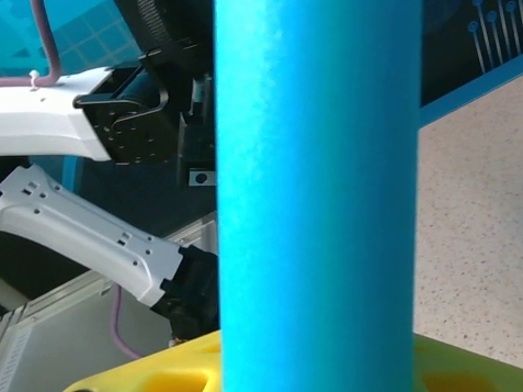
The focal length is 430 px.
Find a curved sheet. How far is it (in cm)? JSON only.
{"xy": [315, 137], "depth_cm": 4.5}
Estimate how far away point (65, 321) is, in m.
0.793
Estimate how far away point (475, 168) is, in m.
0.622
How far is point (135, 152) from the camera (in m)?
0.313
